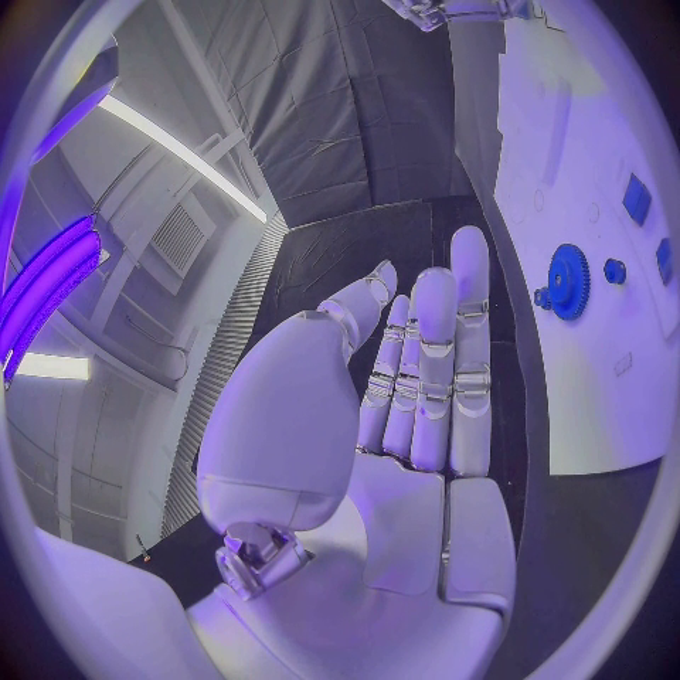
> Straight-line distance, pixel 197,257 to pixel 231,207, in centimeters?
about 68.6 cm
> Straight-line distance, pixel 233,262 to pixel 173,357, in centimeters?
about 99.2 cm
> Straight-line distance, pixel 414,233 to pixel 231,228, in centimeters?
about 200.0 cm
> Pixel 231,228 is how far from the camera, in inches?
about 74.3 in
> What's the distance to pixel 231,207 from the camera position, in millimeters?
about 1913 mm
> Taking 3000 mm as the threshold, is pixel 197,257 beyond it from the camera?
no
